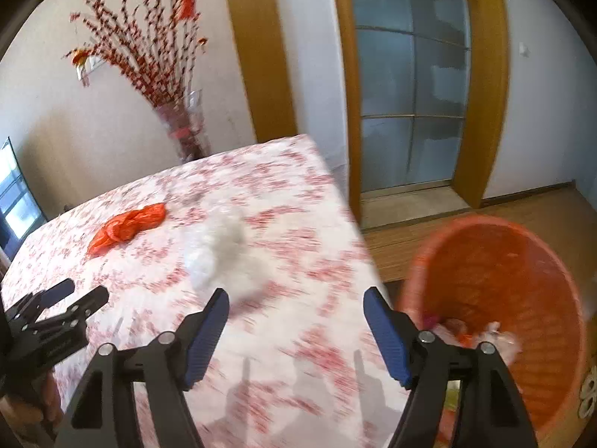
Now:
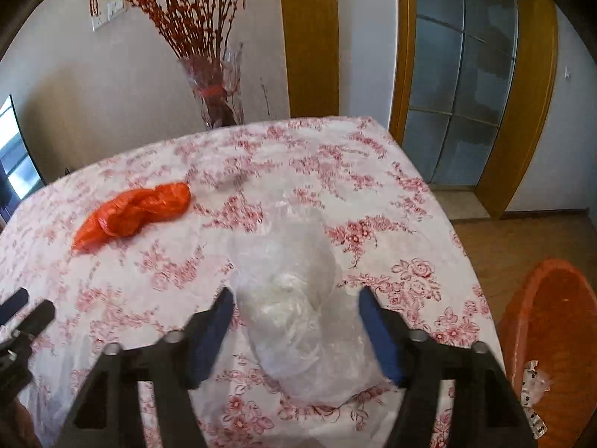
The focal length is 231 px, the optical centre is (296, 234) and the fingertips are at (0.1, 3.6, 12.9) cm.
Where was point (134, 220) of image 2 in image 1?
[130, 228]
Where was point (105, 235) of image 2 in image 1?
[111, 241]
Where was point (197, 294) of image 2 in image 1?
[167, 263]
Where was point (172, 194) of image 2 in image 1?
[154, 210]
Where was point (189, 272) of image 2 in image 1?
[164, 253]
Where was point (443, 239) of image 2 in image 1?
[331, 212]
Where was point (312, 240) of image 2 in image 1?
[225, 222]
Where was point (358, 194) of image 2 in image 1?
[273, 193]
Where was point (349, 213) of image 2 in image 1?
[263, 206]
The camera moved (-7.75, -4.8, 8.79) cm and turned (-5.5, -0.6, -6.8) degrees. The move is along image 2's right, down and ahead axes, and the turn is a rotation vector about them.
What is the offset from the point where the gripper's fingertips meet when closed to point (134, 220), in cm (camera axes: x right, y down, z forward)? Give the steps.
Match in image 1: (130, 228)
Lens distortion: too large to triangulate
Depth by eye ≈ 18.0 cm
Right of the camera ≈ -15.5 cm
Down from the camera ≈ -1.4 cm
From the fingertips = (right, down, depth) - fingertips = (-15.5, -1.4, 18.0) - (0.1, 3.6, 12.9) = (-15.6, -5.0, 5.1) cm
Between the fingers? no
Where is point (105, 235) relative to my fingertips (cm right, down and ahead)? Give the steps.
Match in image 1: (111, 241)
Lens distortion: too large to triangulate
Depth by eye ≈ 17.6 cm
Right of the camera ≈ -19.7 cm
Down from the camera ≈ 0.1 cm
From the fingertips = (right, down, depth) - fingertips = (-19.7, 0.1, 17.6) - (0.1, 3.6, 12.9) = (-19.8, -3.5, 4.7) cm
Between the fingers? no
